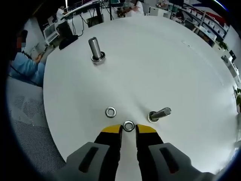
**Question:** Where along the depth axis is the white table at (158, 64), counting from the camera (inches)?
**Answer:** 7.1

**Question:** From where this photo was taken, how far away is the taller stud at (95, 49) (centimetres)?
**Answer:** 14.9

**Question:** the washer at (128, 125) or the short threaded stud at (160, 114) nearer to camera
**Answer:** short threaded stud

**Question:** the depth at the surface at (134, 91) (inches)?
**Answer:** 5.9

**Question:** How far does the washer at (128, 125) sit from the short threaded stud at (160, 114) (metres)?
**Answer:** 0.062

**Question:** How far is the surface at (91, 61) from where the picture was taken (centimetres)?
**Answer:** 19.1

